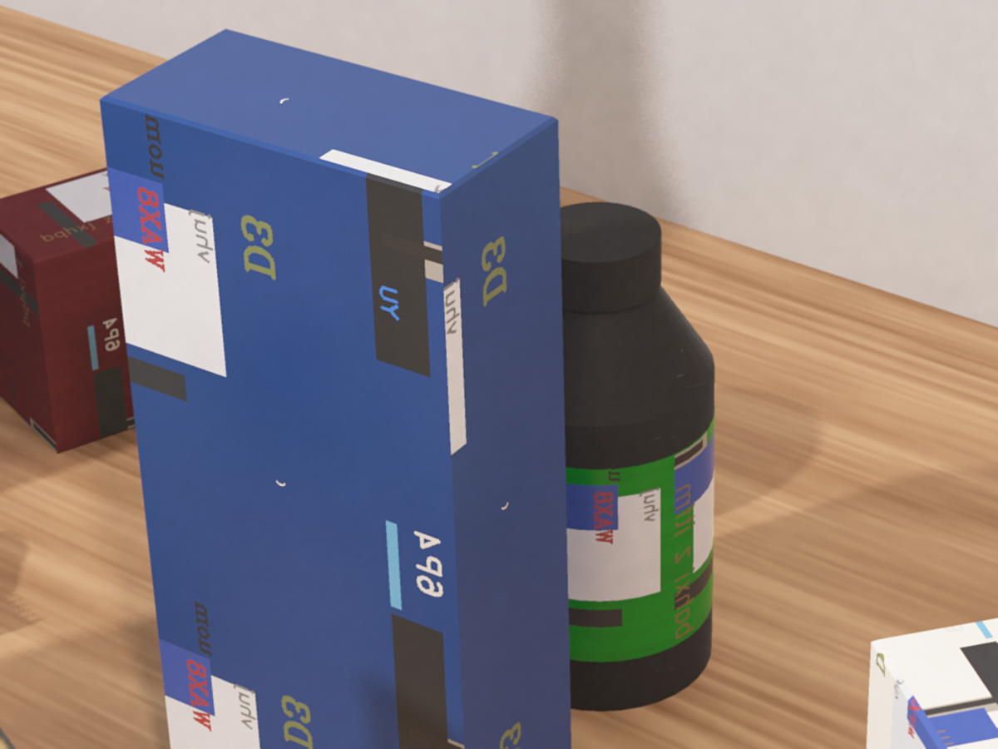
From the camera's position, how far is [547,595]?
60.9 cm

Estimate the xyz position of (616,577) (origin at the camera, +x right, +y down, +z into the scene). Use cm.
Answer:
(2.8, 4.8, 68.2)

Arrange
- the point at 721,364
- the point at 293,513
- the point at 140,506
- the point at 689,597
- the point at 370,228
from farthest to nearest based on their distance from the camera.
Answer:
the point at 721,364 → the point at 140,506 → the point at 689,597 → the point at 293,513 → the point at 370,228

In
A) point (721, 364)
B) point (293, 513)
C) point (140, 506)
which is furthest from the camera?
point (721, 364)

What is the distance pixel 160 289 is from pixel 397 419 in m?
0.061

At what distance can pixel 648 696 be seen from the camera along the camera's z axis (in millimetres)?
702

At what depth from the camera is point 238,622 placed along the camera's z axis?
0.622 metres

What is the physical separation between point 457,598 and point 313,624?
0.043 metres

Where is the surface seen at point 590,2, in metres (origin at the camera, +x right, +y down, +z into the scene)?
(0.029, -0.116, 0.903)

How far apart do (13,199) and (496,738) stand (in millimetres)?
275

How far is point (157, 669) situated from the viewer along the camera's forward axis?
0.722m

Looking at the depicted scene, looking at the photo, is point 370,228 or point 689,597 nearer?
point 370,228

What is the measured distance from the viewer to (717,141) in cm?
89.5

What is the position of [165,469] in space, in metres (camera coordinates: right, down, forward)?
(-0.071, 0.020, 0.614)

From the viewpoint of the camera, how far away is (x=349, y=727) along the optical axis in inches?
24.25

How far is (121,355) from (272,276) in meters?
0.249

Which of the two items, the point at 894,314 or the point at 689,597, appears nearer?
the point at 689,597

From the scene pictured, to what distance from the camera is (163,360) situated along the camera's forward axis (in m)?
0.598

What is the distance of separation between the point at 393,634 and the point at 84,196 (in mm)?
259

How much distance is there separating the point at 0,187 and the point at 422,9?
0.152 metres

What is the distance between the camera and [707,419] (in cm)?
67.9

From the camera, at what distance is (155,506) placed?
62.1cm

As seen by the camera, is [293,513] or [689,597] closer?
[293,513]
